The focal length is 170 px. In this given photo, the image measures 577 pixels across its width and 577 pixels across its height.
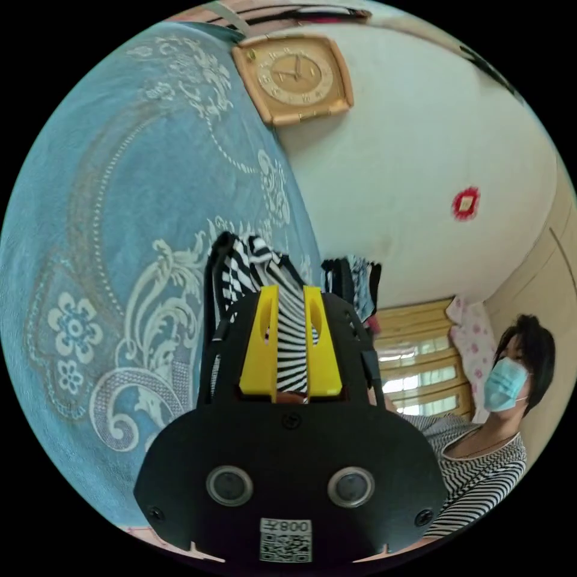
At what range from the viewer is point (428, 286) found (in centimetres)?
164.2

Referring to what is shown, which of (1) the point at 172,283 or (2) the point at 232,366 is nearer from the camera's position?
(2) the point at 232,366

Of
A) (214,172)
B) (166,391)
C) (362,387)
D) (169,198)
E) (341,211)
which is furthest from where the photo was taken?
(341,211)

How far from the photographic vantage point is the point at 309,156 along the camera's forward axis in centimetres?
66.5

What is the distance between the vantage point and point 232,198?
0.253 m

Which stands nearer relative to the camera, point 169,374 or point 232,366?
point 232,366

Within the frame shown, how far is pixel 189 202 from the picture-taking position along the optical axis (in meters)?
0.163

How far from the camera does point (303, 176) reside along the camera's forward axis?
76.3cm

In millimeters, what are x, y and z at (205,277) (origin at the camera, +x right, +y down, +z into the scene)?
(-102, -18, 181)

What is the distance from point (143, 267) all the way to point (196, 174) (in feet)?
0.484

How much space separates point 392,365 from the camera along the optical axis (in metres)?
1.804

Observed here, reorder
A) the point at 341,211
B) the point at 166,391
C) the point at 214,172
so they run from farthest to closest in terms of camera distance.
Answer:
the point at 341,211, the point at 214,172, the point at 166,391

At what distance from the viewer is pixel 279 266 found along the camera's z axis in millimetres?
383

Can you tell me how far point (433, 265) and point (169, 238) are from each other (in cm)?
195.3

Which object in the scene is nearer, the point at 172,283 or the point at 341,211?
the point at 172,283

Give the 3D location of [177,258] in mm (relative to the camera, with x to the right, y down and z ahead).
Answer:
(-118, -35, 148)

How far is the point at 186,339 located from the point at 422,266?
1.854m

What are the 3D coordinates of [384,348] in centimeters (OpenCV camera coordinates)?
(120.5, 72.9, 193.7)

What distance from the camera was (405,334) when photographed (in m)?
1.889

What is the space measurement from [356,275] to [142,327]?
119.1 cm

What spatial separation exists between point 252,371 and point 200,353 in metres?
0.128

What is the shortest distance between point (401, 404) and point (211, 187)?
2.503 metres

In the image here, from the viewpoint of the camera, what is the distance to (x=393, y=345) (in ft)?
6.245
